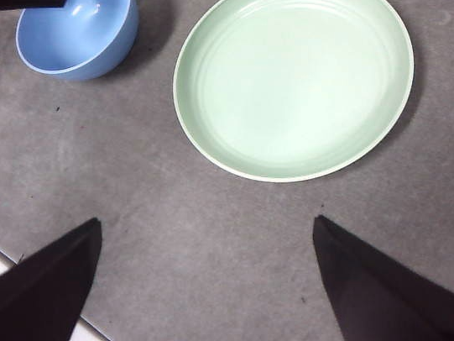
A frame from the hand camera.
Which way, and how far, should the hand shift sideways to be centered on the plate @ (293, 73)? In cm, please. Roughly 7.7 cm to the right.
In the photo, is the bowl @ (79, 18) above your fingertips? Yes.
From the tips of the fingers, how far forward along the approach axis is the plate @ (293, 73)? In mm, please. Something like 236 mm.
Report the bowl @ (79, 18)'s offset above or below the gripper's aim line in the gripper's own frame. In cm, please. Move the gripper 4.3 cm up.
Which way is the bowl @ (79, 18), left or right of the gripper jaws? Left, I think.
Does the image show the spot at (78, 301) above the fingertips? No.
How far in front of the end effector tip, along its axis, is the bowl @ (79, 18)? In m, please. Around 0.352 m to go.
